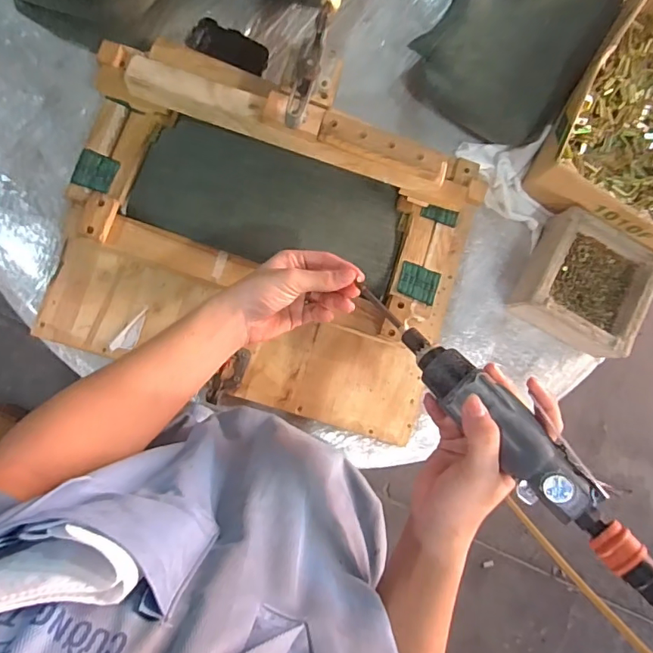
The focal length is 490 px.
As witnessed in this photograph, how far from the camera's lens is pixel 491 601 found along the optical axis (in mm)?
1524

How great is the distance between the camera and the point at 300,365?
2.302 feet

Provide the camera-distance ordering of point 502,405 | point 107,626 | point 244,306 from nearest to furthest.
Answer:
1. point 107,626
2. point 502,405
3. point 244,306

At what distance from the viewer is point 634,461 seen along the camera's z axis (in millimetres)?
1633

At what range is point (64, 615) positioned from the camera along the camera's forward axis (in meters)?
0.198

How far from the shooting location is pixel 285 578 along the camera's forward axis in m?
0.286

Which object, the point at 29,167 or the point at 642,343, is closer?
the point at 29,167

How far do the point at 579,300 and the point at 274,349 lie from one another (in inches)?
18.68

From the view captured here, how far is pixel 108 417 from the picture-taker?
0.400 meters

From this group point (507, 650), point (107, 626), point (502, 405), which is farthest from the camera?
point (507, 650)

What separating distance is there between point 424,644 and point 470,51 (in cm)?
73.7

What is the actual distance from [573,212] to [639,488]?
1.352 metres

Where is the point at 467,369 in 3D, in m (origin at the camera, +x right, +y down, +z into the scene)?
(0.120, 0.037, 0.416)

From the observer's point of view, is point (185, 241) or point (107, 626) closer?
point (107, 626)

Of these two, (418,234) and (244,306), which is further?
(418,234)

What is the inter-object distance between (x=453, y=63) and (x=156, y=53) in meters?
0.411

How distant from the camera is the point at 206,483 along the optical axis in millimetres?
357

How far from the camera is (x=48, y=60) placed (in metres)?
0.704

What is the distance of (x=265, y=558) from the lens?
0.287 meters

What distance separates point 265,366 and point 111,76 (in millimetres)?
424

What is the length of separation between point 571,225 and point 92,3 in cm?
69.0

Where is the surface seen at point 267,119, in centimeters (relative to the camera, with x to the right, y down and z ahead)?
(-7.1, -24.8, 59.1)

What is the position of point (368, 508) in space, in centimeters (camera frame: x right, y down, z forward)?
(4.5, 19.3, 51.8)
